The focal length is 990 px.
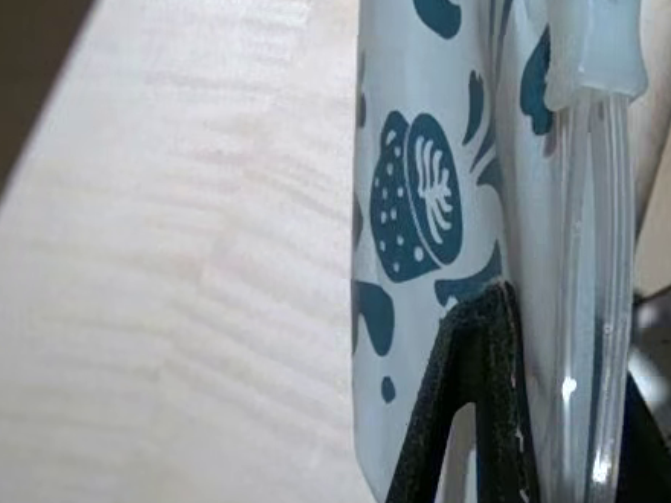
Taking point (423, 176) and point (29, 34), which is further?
point (29, 34)

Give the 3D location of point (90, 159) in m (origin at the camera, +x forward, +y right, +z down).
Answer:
(0.354, -0.082, -0.031)

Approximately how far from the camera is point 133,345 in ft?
1.067

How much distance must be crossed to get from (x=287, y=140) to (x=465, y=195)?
0.212 meters

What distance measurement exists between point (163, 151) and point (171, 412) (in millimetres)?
92

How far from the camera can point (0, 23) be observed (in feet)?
1.253

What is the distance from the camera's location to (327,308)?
0.320m

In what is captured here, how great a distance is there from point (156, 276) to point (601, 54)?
266 mm

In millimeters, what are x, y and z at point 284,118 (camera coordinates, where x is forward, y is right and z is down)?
(349, -16, -45)

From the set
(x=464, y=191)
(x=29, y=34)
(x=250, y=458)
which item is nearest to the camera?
(x=464, y=191)

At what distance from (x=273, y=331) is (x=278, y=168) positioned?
0.057m

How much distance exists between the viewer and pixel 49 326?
1.090ft

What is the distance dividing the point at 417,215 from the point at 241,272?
0.612 ft

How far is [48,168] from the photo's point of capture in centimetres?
35.5

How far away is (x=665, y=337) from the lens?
0.801 metres

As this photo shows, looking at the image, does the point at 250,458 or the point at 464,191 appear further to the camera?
the point at 250,458

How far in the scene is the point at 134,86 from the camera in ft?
1.190

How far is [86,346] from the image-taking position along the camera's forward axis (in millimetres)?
328

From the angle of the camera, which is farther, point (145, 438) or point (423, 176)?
point (145, 438)

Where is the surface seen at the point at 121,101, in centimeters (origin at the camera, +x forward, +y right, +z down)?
(36.1, -7.3, -5.1)

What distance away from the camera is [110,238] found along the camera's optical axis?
341 millimetres

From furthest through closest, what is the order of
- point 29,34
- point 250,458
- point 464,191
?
1. point 29,34
2. point 250,458
3. point 464,191

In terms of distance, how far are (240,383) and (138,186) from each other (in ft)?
0.261
